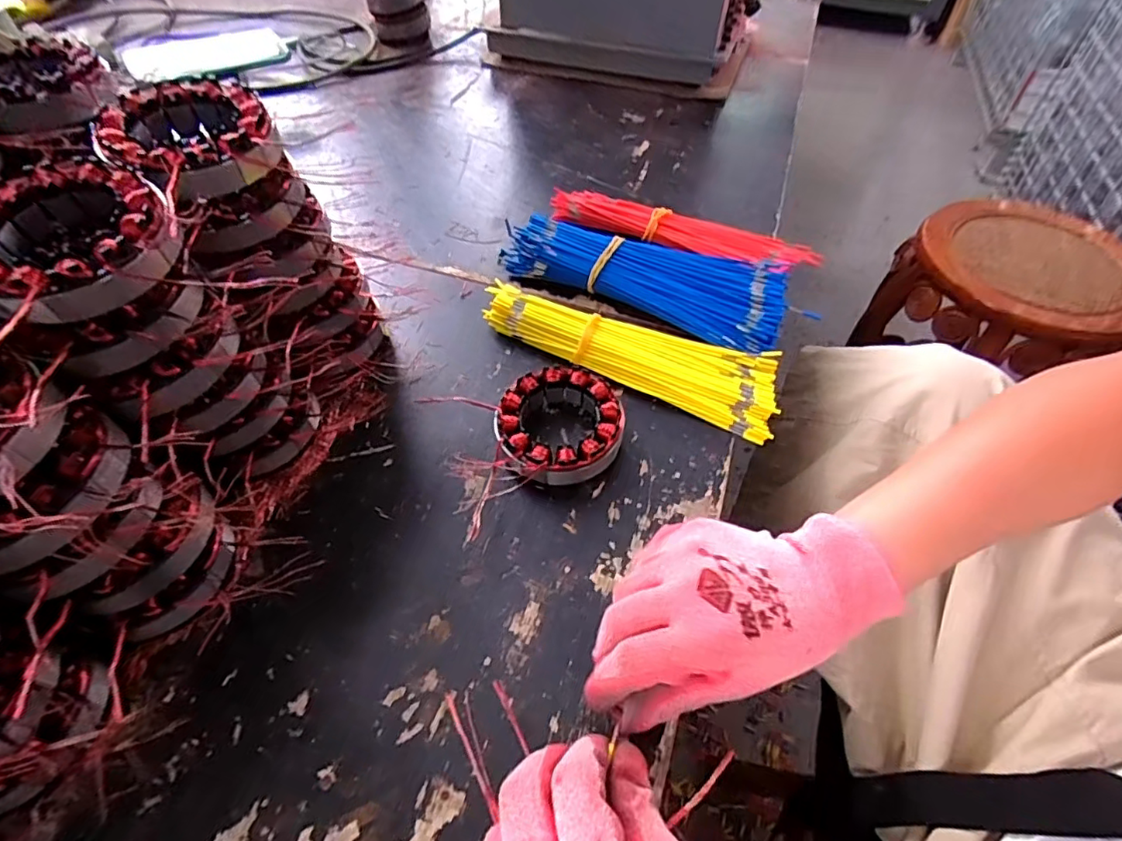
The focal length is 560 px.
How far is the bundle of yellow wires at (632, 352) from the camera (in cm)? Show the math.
Edge pixels: (484, 320), (776, 394)
Physical size ≈ 24.3 cm
Size in pixels = √((776 - 484)² + (394 - 320)²) = 301 px
Depth = focal length × physical size / size in pixels = 560 × 24.3 / 301 = 45.2 cm
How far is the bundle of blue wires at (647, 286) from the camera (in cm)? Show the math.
Edge pixels: (500, 252), (784, 315)
Physical size ≈ 25.8 cm
Size in pixels = √((784 - 500)² + (315 - 252)²) = 291 px
Depth = focal length × physical size / size in pixels = 560 × 25.8 / 291 = 49.6 cm
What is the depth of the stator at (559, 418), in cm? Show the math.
Edge pixels: (493, 423), (625, 423)
Physical size ≈ 9.4 cm
Size in pixels = 625 - 493 = 132 px
Depth = focal length × physical size / size in pixels = 560 × 9.4 / 132 = 39.9 cm
